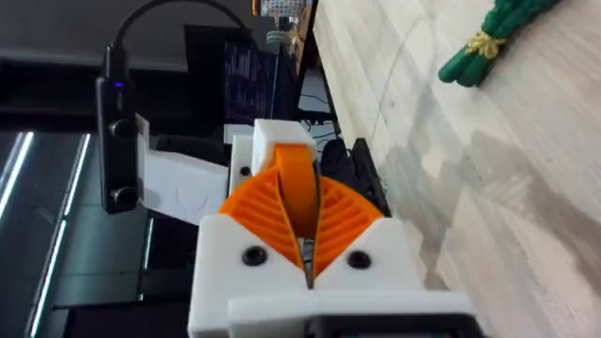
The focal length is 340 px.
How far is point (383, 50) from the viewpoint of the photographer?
442mm

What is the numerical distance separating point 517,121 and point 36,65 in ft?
12.547

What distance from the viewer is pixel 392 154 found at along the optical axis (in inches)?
16.22

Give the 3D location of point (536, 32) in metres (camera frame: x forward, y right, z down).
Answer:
(0.221, 0.150, -0.085)

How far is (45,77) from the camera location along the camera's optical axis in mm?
2951

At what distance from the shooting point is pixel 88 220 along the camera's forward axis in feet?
12.622

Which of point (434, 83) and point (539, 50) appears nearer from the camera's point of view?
point (539, 50)

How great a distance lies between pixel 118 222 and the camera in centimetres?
391.7

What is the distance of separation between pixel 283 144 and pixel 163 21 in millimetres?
3205

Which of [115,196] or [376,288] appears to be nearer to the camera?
[376,288]

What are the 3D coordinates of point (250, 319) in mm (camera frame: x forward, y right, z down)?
(90, -14, 41)

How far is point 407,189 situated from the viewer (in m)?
0.379

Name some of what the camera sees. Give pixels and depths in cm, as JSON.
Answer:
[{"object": "vegetable", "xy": [491, 39], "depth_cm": 23.7}]

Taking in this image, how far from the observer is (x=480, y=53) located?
247 millimetres

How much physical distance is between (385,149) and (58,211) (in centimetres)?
445.7

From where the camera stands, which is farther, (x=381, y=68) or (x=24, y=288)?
(x=24, y=288)

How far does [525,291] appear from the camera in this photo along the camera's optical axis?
8.93 inches

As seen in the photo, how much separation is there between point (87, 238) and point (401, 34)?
425.4 cm
